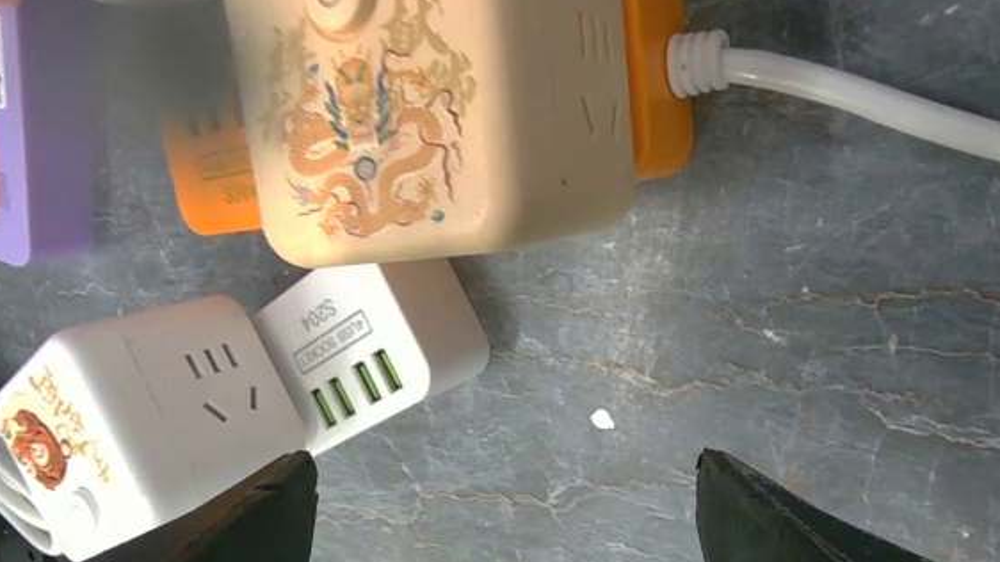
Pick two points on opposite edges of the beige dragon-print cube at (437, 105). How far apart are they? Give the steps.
True size: about 7.5 cm
Opposite edges: (242, 110), (630, 102)
Size in the image = sqrt((630 - 242)^2 + (110 - 102)^2) = 388 px
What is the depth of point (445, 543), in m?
0.270
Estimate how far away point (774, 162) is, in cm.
18.1
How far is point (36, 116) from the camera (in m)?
0.285
